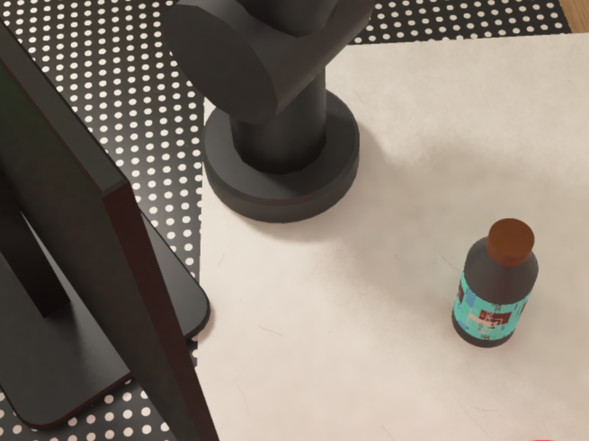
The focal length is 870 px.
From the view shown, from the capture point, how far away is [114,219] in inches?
8.60

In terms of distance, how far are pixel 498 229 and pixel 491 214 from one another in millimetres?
156

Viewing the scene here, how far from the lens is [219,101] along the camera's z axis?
63.8 centimetres

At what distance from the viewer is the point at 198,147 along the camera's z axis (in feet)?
2.570

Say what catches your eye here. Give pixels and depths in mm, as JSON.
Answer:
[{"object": "bottle", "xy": [495, 284], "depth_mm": 593}, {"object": "monitor", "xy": [79, 216], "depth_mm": 279}]

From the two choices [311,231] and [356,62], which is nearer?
[311,231]

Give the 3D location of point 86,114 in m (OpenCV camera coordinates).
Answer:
(-0.194, -0.099, 0.809)

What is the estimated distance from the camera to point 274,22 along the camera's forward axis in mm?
559

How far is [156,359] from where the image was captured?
33.2 cm

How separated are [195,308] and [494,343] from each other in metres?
0.233

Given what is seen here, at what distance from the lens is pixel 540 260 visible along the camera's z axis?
70.9cm

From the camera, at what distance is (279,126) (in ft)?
2.184

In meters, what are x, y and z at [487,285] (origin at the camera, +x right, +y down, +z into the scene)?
(0.132, 0.044, 0.596)

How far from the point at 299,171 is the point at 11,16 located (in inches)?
14.69

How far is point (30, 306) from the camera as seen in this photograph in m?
0.692

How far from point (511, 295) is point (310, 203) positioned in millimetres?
191
